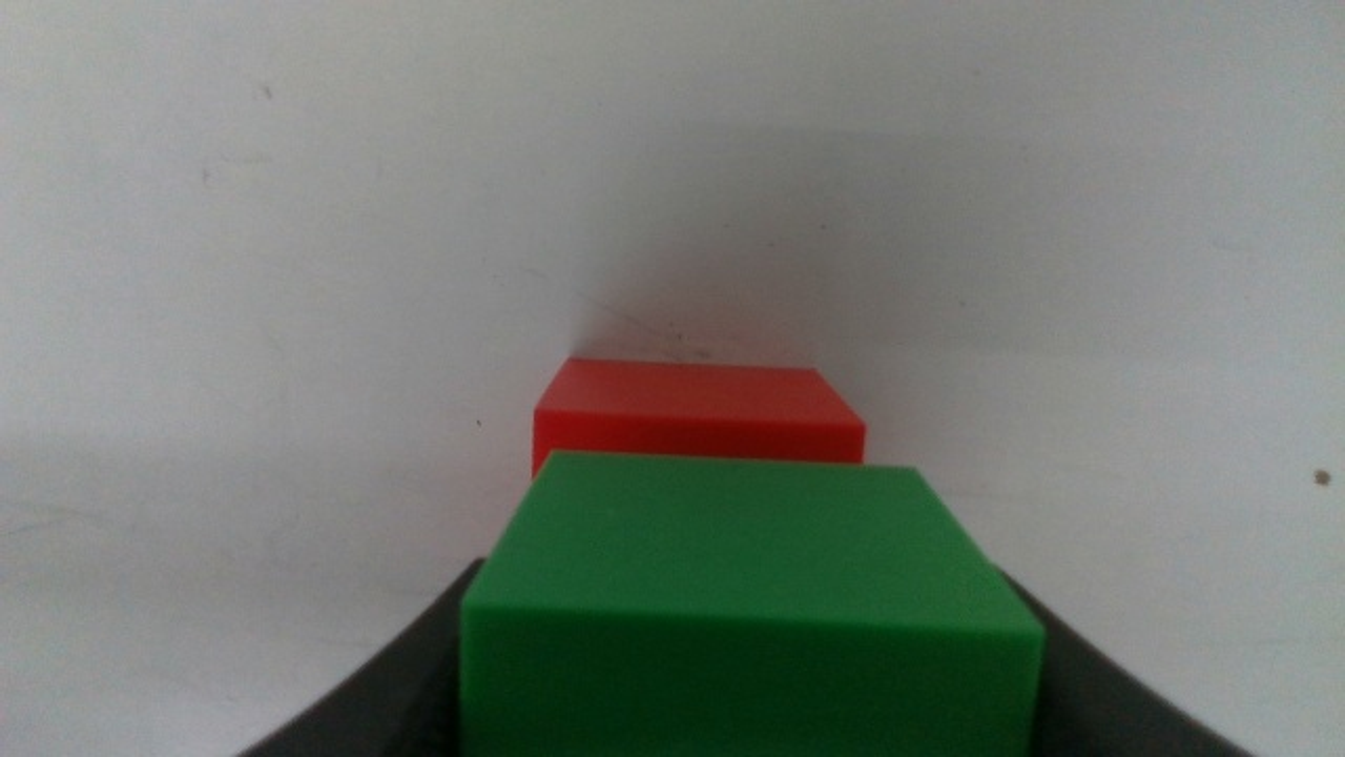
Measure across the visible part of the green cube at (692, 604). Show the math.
Actual span ~ 5.2 cm
Opposite edges: (461, 604), (1024, 604)
Span in the image = 1024 - 461 = 563 px
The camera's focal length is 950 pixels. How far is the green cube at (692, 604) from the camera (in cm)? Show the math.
Distance = focal length * actual span / span in the image = 950 * 5.2 / 563 = 8.8 cm
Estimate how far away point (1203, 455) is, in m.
0.19
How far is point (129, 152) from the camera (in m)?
0.18
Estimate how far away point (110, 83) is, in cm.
17.5
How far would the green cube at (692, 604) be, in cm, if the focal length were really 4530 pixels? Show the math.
Distance = focal length * actual span / span in the image = 4530 * 5.2 / 563 = 41.8 cm
